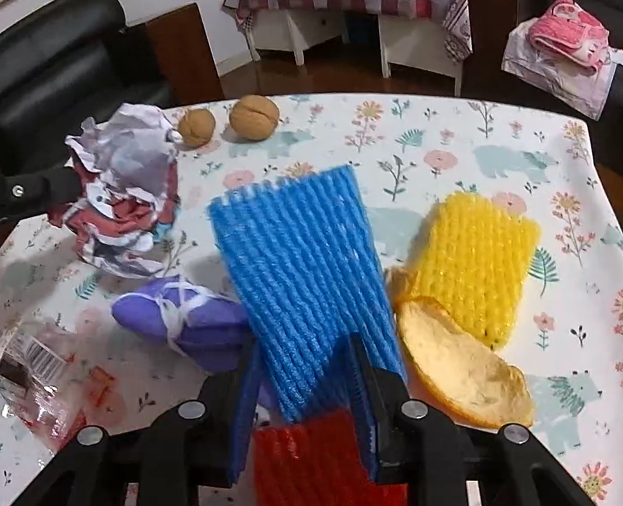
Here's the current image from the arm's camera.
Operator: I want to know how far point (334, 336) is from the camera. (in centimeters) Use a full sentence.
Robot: The distance from the camera to point (334, 336) is 12 centimeters.
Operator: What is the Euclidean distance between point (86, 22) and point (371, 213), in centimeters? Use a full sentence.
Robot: Point (86, 22) and point (371, 213) sit about 145 centimeters from each other.
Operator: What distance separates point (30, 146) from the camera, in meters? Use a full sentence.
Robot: The range from the camera to point (30, 146) is 0.83 meters.
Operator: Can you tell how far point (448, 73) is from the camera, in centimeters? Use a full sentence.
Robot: The camera is separated from point (448, 73) by 118 centimeters.
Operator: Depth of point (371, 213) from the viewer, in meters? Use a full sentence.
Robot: From where the picture was taken, point (371, 213) is about 0.20 meters away.
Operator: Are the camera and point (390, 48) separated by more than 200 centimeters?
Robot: nope
